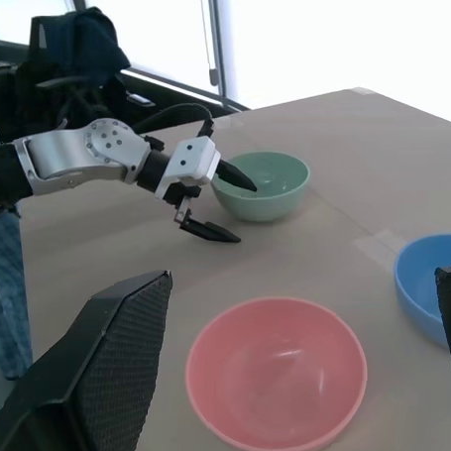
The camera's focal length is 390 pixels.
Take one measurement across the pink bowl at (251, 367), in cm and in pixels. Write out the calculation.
Actual span: about 12.4 cm
Opposite edges: (192, 348), (359, 403)
Span in the image = sqrt((359 - 192)^2 + (403 - 348)^2) = 176 px
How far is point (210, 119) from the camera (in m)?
0.462
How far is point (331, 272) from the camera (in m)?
0.437
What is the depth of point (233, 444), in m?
0.245
